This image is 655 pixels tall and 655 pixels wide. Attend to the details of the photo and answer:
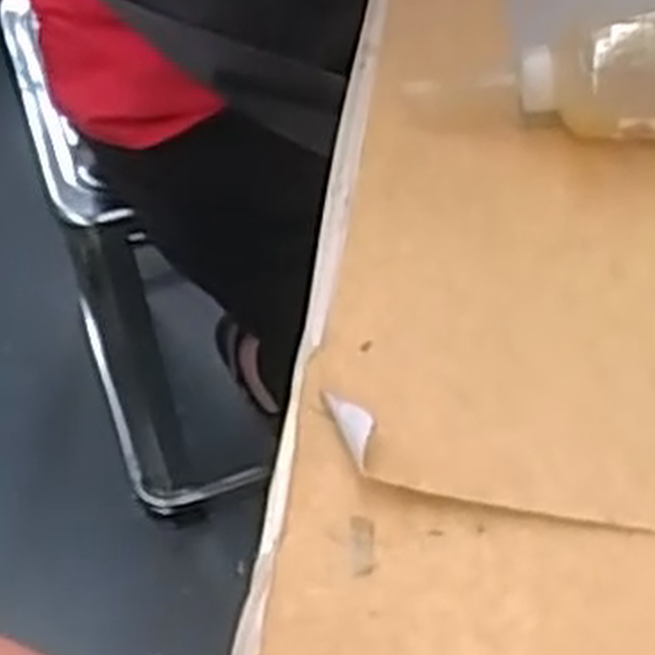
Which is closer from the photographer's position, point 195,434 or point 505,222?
point 505,222

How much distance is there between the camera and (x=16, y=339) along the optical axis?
151.1 cm

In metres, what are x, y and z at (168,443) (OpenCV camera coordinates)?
(-0.172, 0.126, 1.336)

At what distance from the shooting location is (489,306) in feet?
1.80

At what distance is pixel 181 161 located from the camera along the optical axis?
34.50 inches

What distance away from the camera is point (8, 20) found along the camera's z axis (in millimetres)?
1144

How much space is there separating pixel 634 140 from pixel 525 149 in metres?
0.05

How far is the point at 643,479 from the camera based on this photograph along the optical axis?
493 millimetres

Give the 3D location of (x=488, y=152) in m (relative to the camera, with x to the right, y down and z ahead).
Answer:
(0.078, -0.084, 0.592)

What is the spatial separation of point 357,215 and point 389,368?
0.08 metres

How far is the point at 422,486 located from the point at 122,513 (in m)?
0.92

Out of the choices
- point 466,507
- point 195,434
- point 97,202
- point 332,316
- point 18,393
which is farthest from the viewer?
point 18,393

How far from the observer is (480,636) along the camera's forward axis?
0.47 meters

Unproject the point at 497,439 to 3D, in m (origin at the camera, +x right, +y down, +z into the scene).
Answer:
(0.071, 0.047, 0.505)

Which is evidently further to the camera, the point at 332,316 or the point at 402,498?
the point at 332,316

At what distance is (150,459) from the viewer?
1326 mm

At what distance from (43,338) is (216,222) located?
0.64 m

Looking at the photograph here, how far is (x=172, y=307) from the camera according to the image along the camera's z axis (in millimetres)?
1459

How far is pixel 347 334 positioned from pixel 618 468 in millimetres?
131

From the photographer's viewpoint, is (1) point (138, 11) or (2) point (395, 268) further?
(1) point (138, 11)

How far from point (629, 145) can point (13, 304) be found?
3.573 feet

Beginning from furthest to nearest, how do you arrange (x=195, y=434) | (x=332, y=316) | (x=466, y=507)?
(x=195, y=434), (x=332, y=316), (x=466, y=507)

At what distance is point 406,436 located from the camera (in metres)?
0.51
